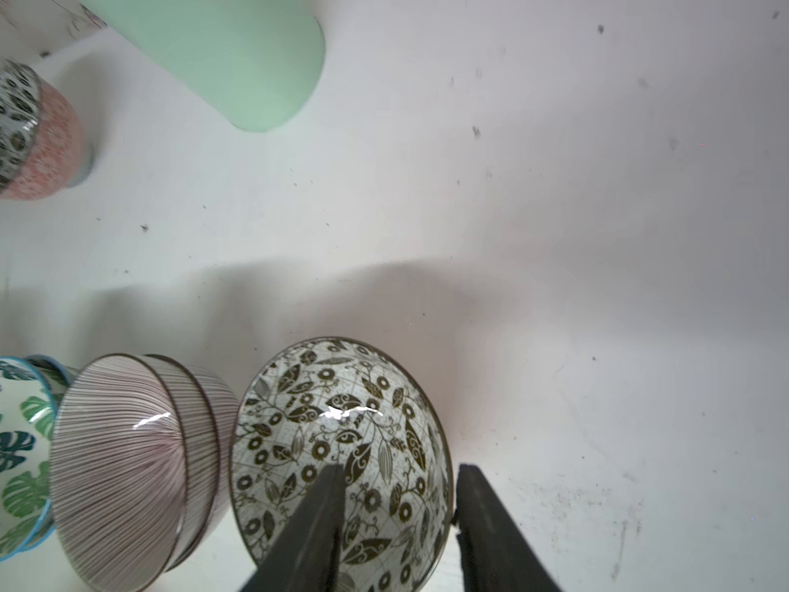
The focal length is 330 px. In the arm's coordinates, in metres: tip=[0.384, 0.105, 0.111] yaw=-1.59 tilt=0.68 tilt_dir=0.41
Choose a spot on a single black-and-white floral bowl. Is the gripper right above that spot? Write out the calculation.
Single black-and-white floral bowl: pixel (338, 435)
Where the gripper would land: (428, 443)
Gap right in the picture ≈ -0.062 m
Gap up in the picture ≈ -0.010 m, after correcting for the viewing angle (in raw pixels, the point is above the landing spot)
Picture right, in the arm's axes = (cos(yaw), sin(yaw)) = (cos(-1.59), sin(-1.59)) = (-0.019, -1.000)
Picture up, in the arm's axes = (-sin(yaw), cos(yaw)) = (1.000, -0.019)
Move = gap right · picture right + gap up · picture up = -0.062 · (-0.019, -1.000) + (-0.010) · (1.000, -0.019) = (-0.009, 0.062) m
Target = tip + move = (0.384, 0.105) + (-0.009, 0.062) = (0.375, 0.167) m
Distance to move = √((-0.009)² + 0.062²) = 0.063 m
Lined up (within 0.02 m)? 0.063 ≥ 0.02, so no
